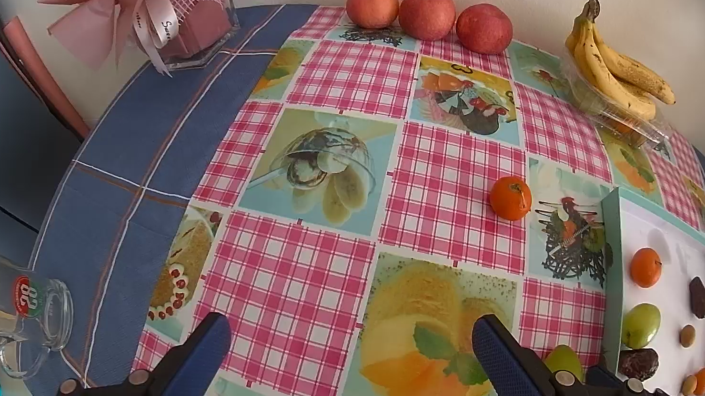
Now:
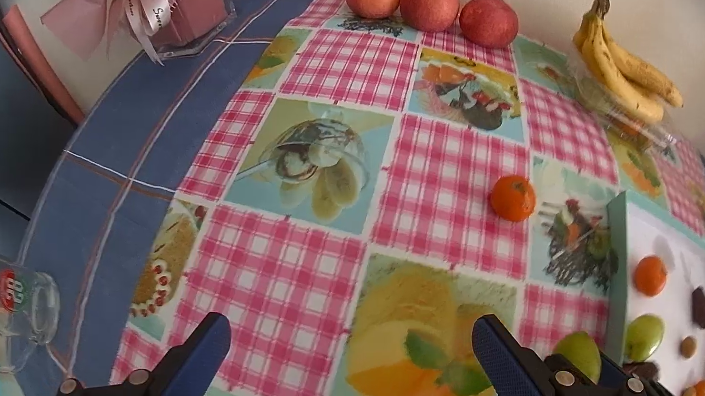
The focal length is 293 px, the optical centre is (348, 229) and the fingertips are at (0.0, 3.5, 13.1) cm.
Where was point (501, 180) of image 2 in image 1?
[499, 181]
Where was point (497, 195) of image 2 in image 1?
[495, 196]
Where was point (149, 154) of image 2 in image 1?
[161, 163]
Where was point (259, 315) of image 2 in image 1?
[276, 314]
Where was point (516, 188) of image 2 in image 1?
[512, 188]
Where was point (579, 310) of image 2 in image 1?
[577, 301]
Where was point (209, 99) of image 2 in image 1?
[218, 110]
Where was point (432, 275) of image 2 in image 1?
[437, 272]
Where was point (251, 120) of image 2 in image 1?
[260, 129]
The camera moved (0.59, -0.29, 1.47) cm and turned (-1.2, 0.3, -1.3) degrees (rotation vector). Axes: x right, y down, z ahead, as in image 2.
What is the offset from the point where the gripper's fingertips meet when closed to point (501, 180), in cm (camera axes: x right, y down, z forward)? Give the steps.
Same point in image 1: (499, 181)
Lens distortion: too large to triangulate
Depth by eye ≈ 19.2 cm
Right of the camera ≈ 11.2 cm
Down from the camera ≈ -3.6 cm
Offset = (right, down, depth) - fingertips = (11.2, -3.6, 19.2) - (0.0, 3.5, 13.1) = (11.2, -7.1, 6.1) cm
Between the fingers? no
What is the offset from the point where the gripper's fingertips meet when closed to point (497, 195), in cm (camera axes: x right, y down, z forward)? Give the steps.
Same point in image 1: (495, 196)
Lens distortion: too large to triangulate
Depth by eye ≈ 19.2 cm
Right of the camera ≈ 10.8 cm
Down from the camera ≈ -2.4 cm
Offset = (right, down, depth) - fingertips = (10.8, -2.4, 19.2) - (0.0, 3.5, 13.1) = (10.8, -5.9, 6.1) cm
Between the fingers? no
